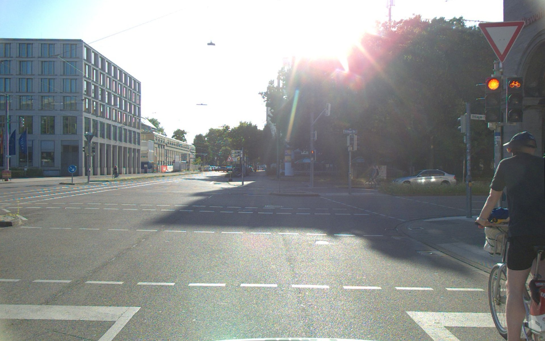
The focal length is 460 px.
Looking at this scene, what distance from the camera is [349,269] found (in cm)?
754

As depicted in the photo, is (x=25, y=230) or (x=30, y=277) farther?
(x=25, y=230)

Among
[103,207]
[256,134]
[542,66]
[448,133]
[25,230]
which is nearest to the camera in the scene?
[25,230]

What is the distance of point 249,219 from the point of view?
14114mm

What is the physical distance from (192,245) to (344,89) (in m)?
39.3

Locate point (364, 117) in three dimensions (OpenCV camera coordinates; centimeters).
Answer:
(817, -447, 4263)

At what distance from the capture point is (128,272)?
22.7 feet

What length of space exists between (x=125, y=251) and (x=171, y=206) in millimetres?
9614

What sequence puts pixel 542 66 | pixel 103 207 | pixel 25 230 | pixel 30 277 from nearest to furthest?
pixel 30 277, pixel 25 230, pixel 542 66, pixel 103 207

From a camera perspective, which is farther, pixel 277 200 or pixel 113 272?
pixel 277 200

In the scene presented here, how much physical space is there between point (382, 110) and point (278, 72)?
48.0 feet

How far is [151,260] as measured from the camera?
305 inches

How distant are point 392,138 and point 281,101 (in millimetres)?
12170

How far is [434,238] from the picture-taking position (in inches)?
423

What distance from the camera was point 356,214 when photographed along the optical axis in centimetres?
1629

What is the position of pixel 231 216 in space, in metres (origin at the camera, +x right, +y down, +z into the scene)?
(-1.47, 1.51, 14.90)

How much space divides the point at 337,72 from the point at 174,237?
38033 mm

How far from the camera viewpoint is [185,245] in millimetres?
9280

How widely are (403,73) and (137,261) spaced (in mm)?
39181

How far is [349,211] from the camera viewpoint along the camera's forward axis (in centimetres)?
1732

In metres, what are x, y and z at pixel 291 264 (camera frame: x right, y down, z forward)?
(0.24, 1.54, 7.70)

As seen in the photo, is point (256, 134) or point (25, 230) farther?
point (256, 134)

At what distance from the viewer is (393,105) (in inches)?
1660
